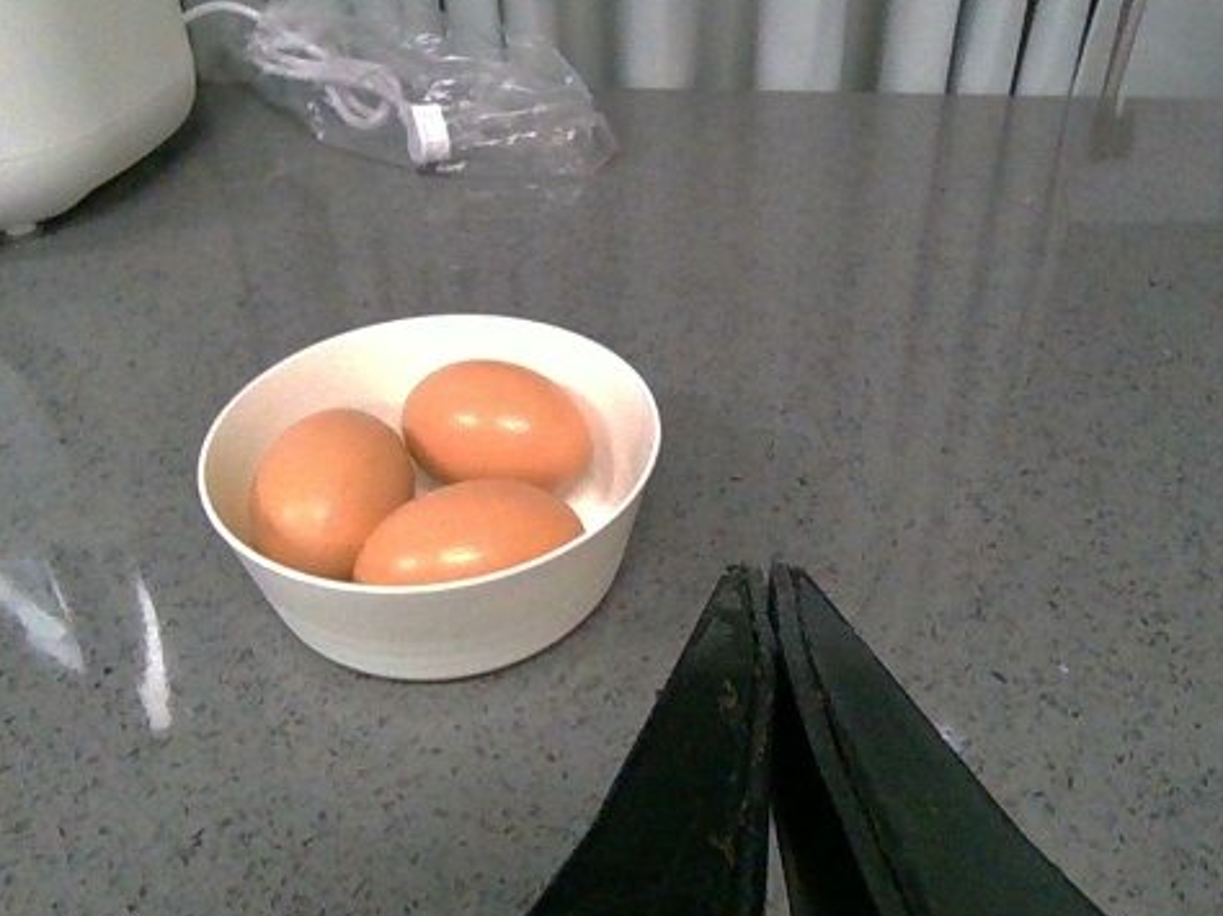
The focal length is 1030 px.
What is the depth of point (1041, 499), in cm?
32.7
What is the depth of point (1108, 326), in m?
0.42
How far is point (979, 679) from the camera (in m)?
0.27
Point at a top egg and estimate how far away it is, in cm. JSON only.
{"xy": [481, 419], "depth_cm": 29.3}
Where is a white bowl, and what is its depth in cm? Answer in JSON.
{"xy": [468, 625], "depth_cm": 23.7}
